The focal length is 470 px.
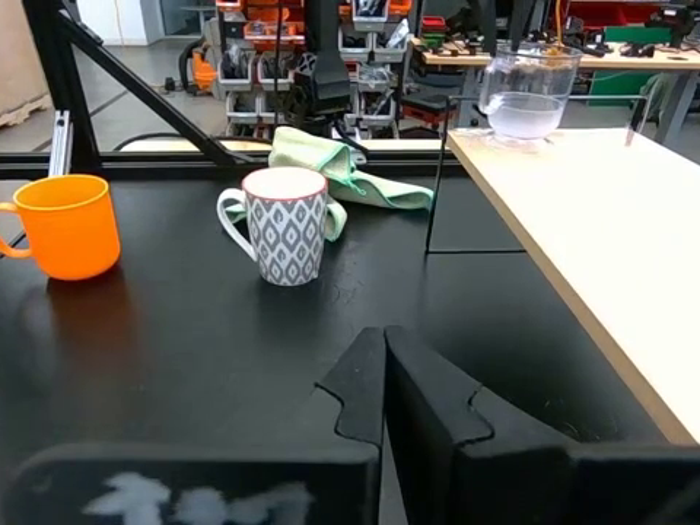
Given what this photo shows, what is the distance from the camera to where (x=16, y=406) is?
34.9cm

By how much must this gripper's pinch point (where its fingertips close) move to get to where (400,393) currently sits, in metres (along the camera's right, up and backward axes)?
(0.002, -0.003, 0.028)

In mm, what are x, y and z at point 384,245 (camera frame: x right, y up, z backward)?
(41, 20, -579)

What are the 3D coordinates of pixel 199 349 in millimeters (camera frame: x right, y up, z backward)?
(-134, -77, -411)

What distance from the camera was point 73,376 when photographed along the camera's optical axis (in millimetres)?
377

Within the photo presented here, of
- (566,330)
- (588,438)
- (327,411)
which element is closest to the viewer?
(327,411)

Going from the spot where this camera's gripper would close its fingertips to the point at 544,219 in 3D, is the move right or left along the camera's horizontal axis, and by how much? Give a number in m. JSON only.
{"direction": "right", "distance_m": 0.125}

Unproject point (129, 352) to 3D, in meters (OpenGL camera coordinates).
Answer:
(-0.194, -0.079, -0.404)

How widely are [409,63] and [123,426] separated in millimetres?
2593

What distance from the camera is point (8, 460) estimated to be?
311 mm

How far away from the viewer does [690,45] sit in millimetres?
2708

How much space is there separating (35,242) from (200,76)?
398.0 cm

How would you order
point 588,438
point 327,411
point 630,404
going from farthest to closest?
point 630,404
point 588,438
point 327,411

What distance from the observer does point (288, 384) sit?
0.381 m

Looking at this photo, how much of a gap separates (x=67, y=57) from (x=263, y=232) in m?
0.440

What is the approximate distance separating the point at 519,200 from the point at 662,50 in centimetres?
293.2

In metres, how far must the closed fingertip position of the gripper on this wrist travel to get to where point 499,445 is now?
0.055

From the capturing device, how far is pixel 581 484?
0.113 ft

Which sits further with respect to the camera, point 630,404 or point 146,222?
point 146,222

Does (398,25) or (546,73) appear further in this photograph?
(398,25)

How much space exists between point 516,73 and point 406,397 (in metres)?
0.396

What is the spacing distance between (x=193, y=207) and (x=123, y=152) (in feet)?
0.791

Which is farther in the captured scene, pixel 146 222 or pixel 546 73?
pixel 146 222

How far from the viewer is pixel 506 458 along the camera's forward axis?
44 mm

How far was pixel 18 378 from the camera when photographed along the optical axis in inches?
14.69

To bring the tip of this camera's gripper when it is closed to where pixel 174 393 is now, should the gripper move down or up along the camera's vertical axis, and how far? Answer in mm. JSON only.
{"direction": "down", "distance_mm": 84}

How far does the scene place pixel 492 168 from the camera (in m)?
0.402
